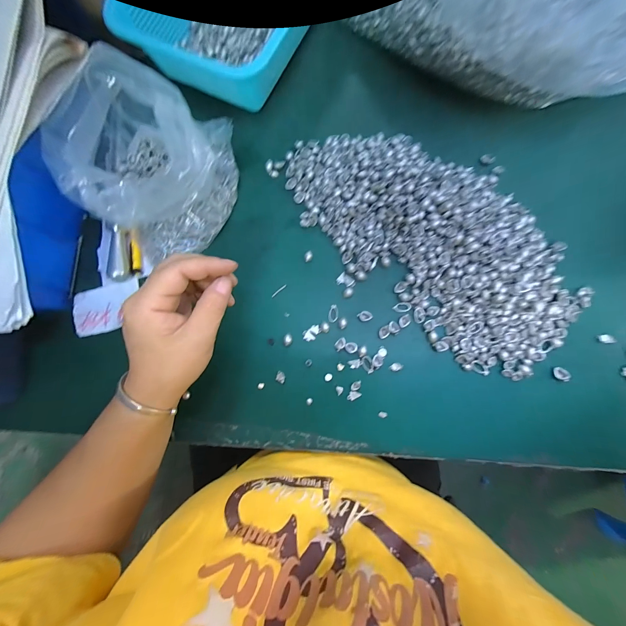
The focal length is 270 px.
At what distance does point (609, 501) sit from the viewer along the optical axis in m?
0.763

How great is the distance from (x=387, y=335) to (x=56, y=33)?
1.347 feet

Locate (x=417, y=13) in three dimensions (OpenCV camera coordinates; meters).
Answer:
(0.109, -0.313, 0.281)

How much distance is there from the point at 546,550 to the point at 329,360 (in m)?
1.062

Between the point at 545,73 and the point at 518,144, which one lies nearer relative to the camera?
the point at 545,73

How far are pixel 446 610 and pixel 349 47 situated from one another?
1.761 ft

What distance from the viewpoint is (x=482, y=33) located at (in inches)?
10.21

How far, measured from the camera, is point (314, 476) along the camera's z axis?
0.741 feet

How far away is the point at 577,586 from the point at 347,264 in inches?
46.67

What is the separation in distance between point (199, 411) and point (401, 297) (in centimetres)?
24.6

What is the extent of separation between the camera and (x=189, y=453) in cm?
42.8

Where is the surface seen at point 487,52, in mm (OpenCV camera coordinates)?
(169, -253, 262)

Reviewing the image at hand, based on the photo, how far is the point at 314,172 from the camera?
0.308m

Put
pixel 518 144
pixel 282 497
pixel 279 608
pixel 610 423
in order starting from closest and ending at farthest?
pixel 279 608 → pixel 282 497 → pixel 610 423 → pixel 518 144

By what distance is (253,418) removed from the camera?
283 mm

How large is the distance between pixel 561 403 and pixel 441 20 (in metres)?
0.407

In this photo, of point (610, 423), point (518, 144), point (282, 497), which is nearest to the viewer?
point (282, 497)

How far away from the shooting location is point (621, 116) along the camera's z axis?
305mm

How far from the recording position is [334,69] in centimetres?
34.0

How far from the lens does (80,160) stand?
270 mm

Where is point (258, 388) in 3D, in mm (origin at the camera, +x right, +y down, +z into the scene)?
(-57, 80, 285)

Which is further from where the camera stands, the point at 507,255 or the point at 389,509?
the point at 507,255
